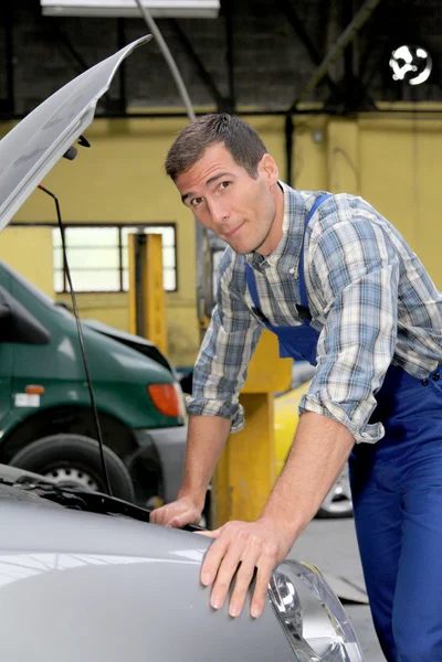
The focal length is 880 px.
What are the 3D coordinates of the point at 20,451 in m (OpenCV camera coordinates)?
(-1.13, 0.68, 4.97)

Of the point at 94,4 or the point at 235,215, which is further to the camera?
the point at 94,4

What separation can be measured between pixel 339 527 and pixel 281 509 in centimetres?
454

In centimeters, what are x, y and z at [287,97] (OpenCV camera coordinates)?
(104, -363, 1368)

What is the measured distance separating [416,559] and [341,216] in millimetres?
717

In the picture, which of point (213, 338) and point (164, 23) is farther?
point (164, 23)

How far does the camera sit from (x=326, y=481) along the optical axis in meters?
1.55

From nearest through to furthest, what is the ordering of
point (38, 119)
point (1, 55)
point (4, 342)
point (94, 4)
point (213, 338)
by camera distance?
point (38, 119) → point (213, 338) → point (4, 342) → point (94, 4) → point (1, 55)

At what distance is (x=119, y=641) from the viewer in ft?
3.94

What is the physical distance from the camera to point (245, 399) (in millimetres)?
3932

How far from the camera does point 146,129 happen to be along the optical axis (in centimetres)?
1345

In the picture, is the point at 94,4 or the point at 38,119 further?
the point at 94,4

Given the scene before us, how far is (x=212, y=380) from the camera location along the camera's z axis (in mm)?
2271

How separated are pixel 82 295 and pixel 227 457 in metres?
9.64

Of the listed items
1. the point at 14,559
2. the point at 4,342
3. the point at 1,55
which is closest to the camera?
the point at 14,559

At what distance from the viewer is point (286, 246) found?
1.96m

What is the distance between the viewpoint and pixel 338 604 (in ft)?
5.08

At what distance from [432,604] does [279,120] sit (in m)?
12.5

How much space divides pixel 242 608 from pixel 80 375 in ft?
12.4

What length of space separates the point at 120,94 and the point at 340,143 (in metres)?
3.45

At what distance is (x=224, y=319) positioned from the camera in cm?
230

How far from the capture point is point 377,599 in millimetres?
2121

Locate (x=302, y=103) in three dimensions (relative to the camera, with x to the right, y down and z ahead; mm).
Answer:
(1263, -3548, 13688)
